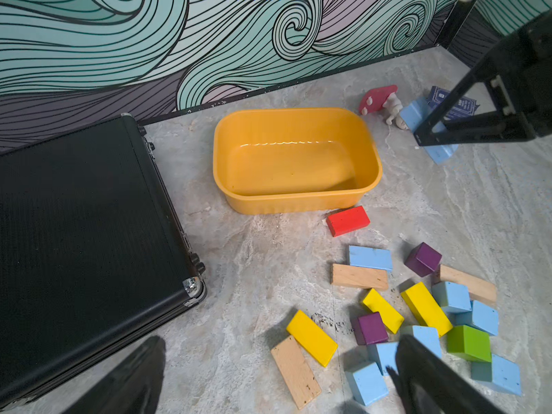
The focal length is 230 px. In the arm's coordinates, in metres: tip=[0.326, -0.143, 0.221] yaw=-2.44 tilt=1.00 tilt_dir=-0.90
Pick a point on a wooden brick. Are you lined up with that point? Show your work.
Wooden brick: at (287, 354)
Spot straight below the gripper: (273, 350)
Error right in the image ≈ 0.015 m
Error up in the image ≈ -0.004 m
Image right, in the arm's axes = (cos(yaw), sin(yaw)) = (cos(-2.44), sin(-2.44)) = (-0.764, -0.645)
Image up, in the arm's axes = (-sin(yaw), cos(yaw)) = (0.645, -0.764)
Move = error right × image right + error up × image up = 0.015 × (-0.764, -0.645) + (-0.004) × (0.645, -0.764) = (-0.014, -0.007) m
Goal = tip + move = (0.326, -0.143) + (-0.014, -0.007) = (0.312, -0.150) m
Distance to move = √((-0.014)² + (-0.007)²) = 0.016 m
Lined up (within 0.02 m)? 0.016 < 0.02, so yes
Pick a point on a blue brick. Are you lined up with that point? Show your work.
Blue brick: at (499, 374)
Spot straight below the gripper: (273, 350)
Error right in the image ≈ 0.254 m
Error up in the image ≈ -0.023 m
Image right, in the arm's axes = (cos(yaw), sin(yaw)) = (cos(-2.44), sin(-2.44)) = (-0.764, -0.645)
Image up, in the arm's axes = (-sin(yaw), cos(yaw)) = (0.645, -0.764)
Move = error right × image right + error up × image up = 0.254 × (-0.764, -0.645) + (-0.023) × (0.645, -0.764) = (-0.209, -0.146) m
Goal = tip + move = (0.326, -0.143) + (-0.209, -0.146) = (0.117, -0.289) m
Distance to move = √((-0.209)² + (-0.146)²) = 0.255 m
Lined up (within 0.02 m)? 0.255 ≥ 0.02, so no
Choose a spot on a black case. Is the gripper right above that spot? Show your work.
Black case: at (87, 269)
Spot straight below the gripper: (273, 350)
Error right in the image ≈ -0.204 m
Error up in the image ≈ 0.073 m
Image right, in the arm's axes = (cos(yaw), sin(yaw)) = (cos(-2.44), sin(-2.44)) = (-0.764, -0.645)
Image up, in the arm's axes = (-sin(yaw), cos(yaw)) = (0.645, -0.764)
Move = error right × image right + error up × image up = -0.204 × (-0.764, -0.645) + 0.073 × (0.645, -0.764) = (0.203, 0.076) m
Goal = tip + move = (0.326, -0.143) + (0.203, 0.076) = (0.529, -0.067) m
Distance to move = √(0.203² + 0.076²) = 0.217 m
Lined up (within 0.02 m)? 0.217 ≥ 0.02, so no
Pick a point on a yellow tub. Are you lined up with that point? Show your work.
Yellow tub: at (296, 160)
Spot straight below the gripper: (273, 350)
Error right in the image ≈ 0.040 m
Error up in the image ≈ 0.279 m
Image right, in the arm's axes = (cos(yaw), sin(yaw)) = (cos(-2.44), sin(-2.44)) = (-0.764, -0.645)
Image up, in the arm's axes = (-sin(yaw), cos(yaw)) = (0.645, -0.764)
Move = error right × image right + error up × image up = 0.040 × (-0.764, -0.645) + 0.279 × (0.645, -0.764) = (0.149, -0.239) m
Goal = tip + move = (0.326, -0.143) + (0.149, -0.239) = (0.475, -0.382) m
Distance to move = √(0.149² + (-0.239)²) = 0.282 m
Lined up (within 0.02 m)? 0.282 ≥ 0.02, so no
